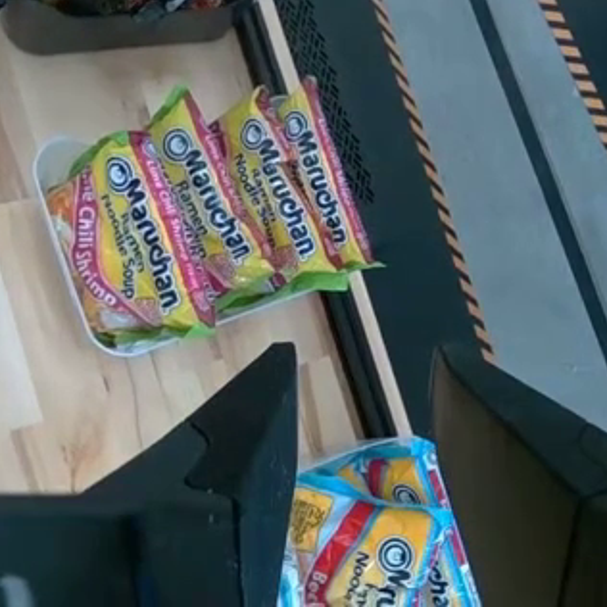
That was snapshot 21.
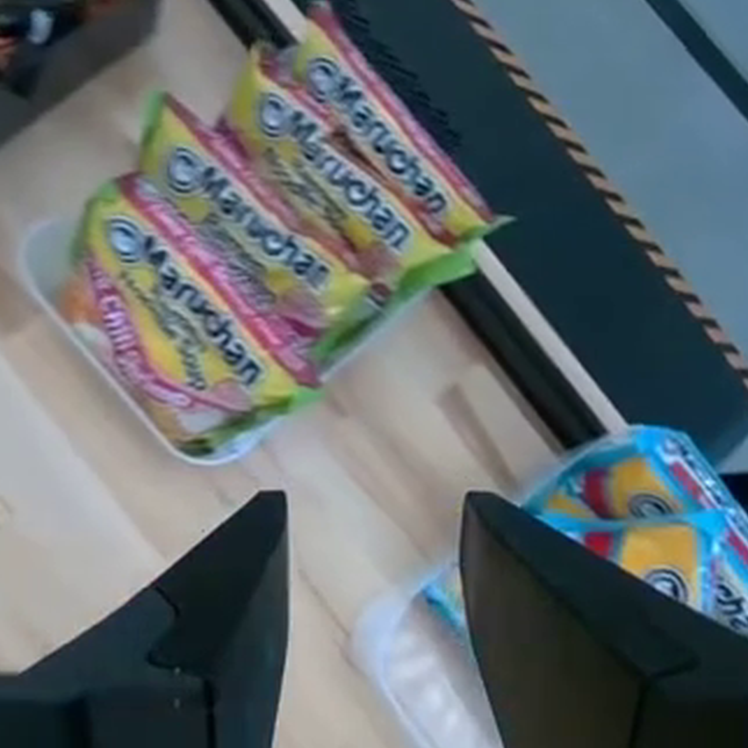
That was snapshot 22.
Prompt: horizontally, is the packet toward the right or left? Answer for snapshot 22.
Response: Left

